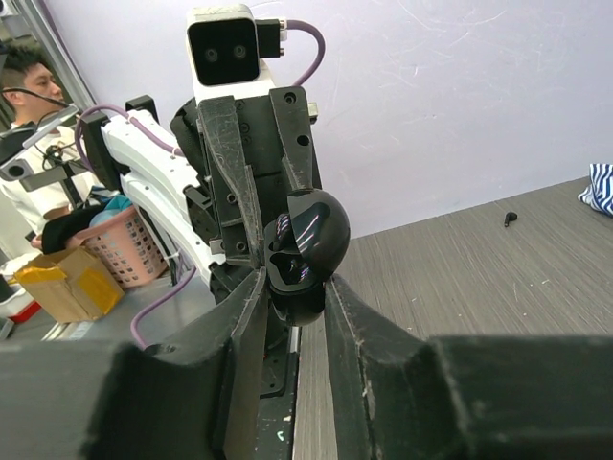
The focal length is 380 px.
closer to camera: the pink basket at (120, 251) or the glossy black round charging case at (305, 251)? The glossy black round charging case.
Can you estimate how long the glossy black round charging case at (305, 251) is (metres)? 0.048 metres.
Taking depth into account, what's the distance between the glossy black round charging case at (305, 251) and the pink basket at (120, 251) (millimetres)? 775 millimetres.
